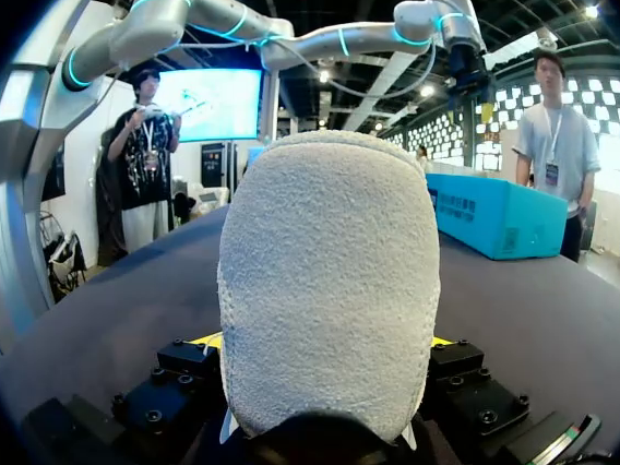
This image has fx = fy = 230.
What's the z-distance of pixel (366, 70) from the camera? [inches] 199.1 in
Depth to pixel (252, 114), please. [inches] 65.1 in
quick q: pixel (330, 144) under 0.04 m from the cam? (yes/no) No
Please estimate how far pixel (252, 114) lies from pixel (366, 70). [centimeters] 528.3 cm
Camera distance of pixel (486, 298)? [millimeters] 196 mm
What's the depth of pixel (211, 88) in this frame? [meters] 1.493 m
